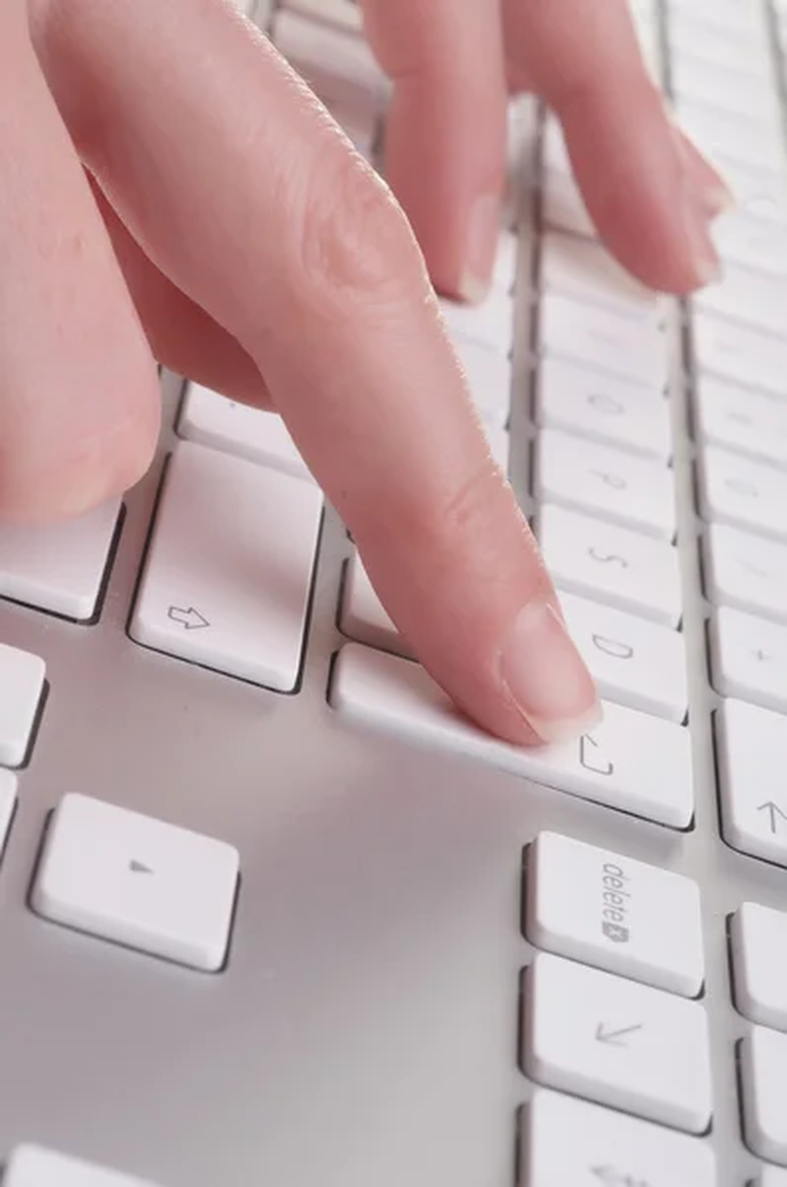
Q1. Along its longest axis, how long is the key cap located at (552, 766) (cm)? Leave out the unit.
A1. 3.4

Q2. What is the longest dimension of the arrow key located at (617, 1043) (cm)? Leave out the unit.
A2. 1.7

Q3. Give me the depth of the arrow key located at (617, 1043). I need it in cm. Leave out the unit.
A3. 16.7

Q4. I want to know how far the key cap located at (552, 766) is from the camera. I need it in cm. Leave out the unit.
A4. 18.7

